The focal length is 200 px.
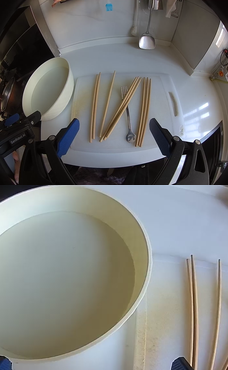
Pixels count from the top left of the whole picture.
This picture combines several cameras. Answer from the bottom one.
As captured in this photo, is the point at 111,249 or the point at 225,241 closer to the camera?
the point at 111,249

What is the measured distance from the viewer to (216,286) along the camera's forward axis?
0.307 metres

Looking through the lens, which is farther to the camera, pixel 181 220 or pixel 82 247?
pixel 181 220

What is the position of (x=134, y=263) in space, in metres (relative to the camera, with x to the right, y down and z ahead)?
(0.031, -0.021, 0.300)

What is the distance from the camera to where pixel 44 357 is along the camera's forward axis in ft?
0.725

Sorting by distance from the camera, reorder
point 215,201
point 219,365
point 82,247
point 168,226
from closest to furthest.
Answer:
1. point 219,365
2. point 82,247
3. point 168,226
4. point 215,201

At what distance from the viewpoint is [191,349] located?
0.247 metres

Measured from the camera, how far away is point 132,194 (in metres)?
0.428

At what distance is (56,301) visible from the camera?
26.1 cm

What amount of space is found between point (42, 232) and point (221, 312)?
0.324 m

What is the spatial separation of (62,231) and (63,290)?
0.366 feet

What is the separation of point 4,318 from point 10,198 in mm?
204

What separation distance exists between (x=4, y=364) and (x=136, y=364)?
19.0cm

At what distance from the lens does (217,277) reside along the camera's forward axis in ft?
1.038

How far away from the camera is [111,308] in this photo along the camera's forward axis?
261 mm

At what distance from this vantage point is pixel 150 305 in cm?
28.2

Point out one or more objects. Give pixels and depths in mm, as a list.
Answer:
- chopsticks (218, 320): 272 mm

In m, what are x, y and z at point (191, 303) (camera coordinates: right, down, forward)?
(0.118, 0.037, 0.284)
